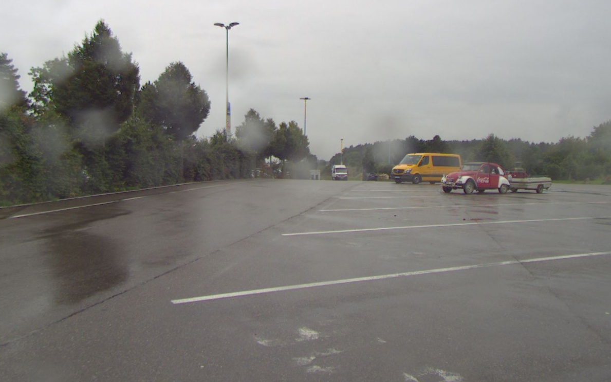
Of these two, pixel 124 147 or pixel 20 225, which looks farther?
pixel 124 147

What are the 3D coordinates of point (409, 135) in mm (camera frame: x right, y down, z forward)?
(11825, -6277, 60920)

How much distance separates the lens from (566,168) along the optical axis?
73.4 m

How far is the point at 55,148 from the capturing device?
15.6m

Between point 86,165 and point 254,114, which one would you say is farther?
point 254,114

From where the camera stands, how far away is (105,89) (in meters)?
18.3

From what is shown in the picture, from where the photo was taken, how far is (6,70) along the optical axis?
53.4m

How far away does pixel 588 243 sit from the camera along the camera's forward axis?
10.1 meters

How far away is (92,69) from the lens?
58.8ft

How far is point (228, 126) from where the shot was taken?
35.4 metres

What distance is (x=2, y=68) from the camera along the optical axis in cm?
5389

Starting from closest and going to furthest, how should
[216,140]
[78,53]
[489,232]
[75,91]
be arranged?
[489,232] → [75,91] → [78,53] → [216,140]

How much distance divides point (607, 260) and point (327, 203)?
8463 millimetres

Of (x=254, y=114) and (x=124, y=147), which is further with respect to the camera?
(x=254, y=114)

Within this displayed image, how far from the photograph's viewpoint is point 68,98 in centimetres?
1781

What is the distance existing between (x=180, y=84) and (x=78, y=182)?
33.2 ft

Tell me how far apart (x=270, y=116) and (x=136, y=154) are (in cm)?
2661

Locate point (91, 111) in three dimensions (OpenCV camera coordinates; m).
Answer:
(-8.35, -2.95, 18.74)

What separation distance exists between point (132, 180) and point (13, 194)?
712 cm

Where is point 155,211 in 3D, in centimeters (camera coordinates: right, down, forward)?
(-371, 50, 1220)

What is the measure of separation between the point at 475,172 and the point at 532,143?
6166 centimetres

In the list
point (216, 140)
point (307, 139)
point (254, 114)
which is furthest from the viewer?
point (307, 139)

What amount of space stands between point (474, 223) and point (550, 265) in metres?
4.34
